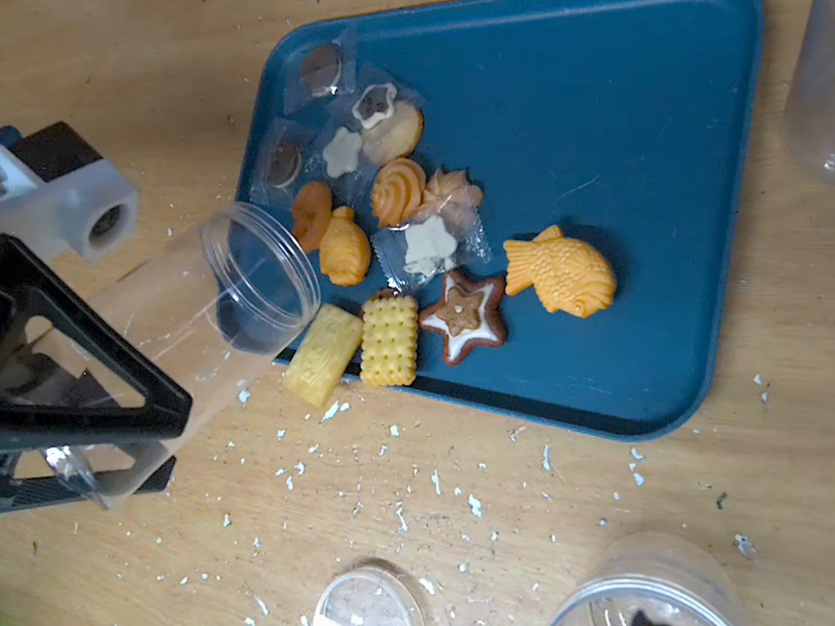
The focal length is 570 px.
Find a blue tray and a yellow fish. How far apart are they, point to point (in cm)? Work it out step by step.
Blue tray: pixel (587, 89), depth ≈ 30.9 cm
Yellow fish: pixel (564, 266), depth ≈ 28.5 cm
Difference across the image ≈ 9.4 cm
Depth difference = 30.9 − 28.5 = 2.4 cm
Total distance = √(difference across the image² + depth difference²) = √(9.4² + 2.4²) = 9.7 cm
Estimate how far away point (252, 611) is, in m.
0.367
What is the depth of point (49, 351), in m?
0.193
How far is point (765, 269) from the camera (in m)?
0.260
